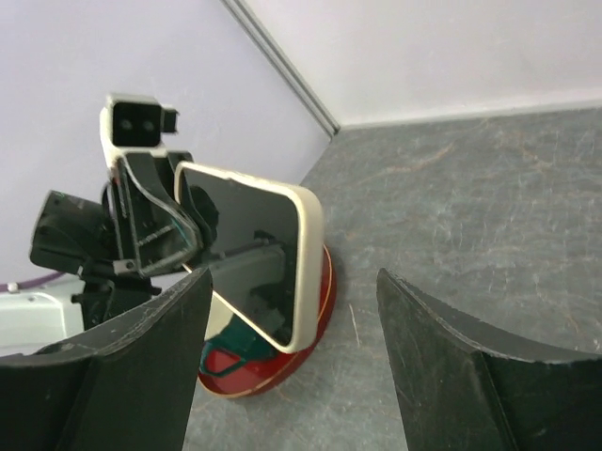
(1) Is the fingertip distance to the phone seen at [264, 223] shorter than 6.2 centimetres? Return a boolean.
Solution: true
